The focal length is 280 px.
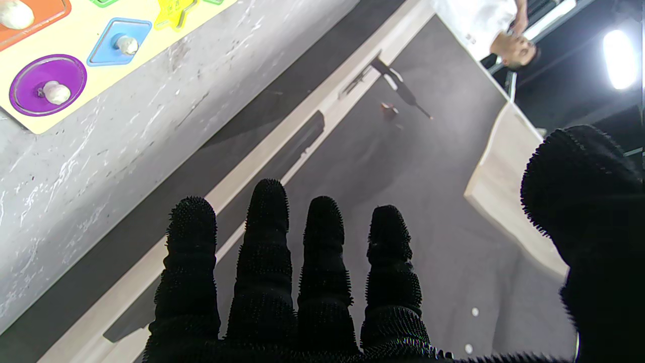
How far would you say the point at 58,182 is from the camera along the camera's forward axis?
25.7 cm

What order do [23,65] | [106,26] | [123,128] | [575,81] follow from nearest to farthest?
[23,65] < [106,26] < [123,128] < [575,81]

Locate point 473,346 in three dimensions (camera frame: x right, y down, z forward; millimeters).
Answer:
(377, 393, 664)

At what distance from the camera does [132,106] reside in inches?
10.86

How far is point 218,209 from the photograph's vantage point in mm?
527

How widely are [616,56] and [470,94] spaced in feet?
9.058

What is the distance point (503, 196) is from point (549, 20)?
339.7 cm

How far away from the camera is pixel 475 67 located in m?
1.024

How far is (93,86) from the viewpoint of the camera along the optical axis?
0.211m

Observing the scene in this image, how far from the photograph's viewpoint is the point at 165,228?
0.476m

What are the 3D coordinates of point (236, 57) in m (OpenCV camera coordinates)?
(-0.119, -0.186, 0.401)

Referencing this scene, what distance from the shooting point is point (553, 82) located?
10.428ft

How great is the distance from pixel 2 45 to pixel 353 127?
63.7cm

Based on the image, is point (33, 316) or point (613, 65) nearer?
point (33, 316)

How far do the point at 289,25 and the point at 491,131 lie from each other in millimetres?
801

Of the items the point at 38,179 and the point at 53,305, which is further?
the point at 53,305

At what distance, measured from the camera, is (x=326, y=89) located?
715 millimetres

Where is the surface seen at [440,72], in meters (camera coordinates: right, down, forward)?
(0.413, -0.381, 0.929)

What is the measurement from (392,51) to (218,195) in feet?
2.272

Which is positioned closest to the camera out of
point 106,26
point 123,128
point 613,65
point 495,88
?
point 106,26

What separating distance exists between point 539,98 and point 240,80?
4156 mm

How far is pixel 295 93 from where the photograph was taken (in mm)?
672

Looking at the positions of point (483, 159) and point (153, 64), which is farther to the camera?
point (483, 159)
